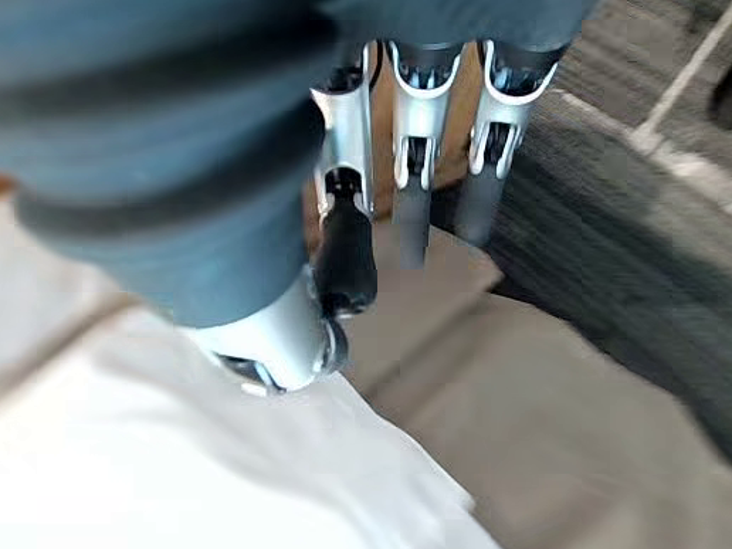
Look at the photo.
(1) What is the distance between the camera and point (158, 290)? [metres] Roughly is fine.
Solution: That's 0.07 metres.
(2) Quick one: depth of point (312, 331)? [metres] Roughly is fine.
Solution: 0.10 metres from the camera.
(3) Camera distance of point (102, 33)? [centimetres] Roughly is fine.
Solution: Close to 4 centimetres.
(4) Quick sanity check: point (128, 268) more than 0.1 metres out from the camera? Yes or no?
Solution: No.
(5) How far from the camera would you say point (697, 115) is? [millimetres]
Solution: It's roughly 560 millimetres from the lens.
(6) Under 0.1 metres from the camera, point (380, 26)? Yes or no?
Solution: Yes.
